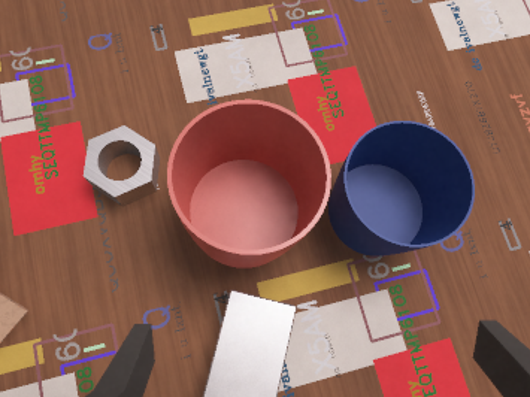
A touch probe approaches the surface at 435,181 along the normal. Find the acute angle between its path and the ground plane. 5 degrees
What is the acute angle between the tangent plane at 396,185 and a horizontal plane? 0 degrees
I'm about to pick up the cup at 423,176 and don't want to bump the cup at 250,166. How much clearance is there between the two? 1.0 cm
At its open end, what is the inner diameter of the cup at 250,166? 7.2 cm
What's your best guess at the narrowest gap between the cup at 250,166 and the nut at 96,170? 2.0 cm
